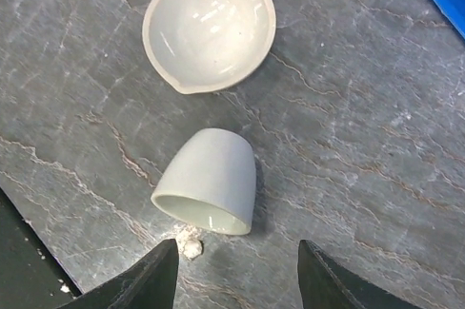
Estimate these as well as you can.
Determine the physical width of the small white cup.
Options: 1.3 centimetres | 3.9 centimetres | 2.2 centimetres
3.9 centimetres
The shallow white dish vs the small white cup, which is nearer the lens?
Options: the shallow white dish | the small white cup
the small white cup
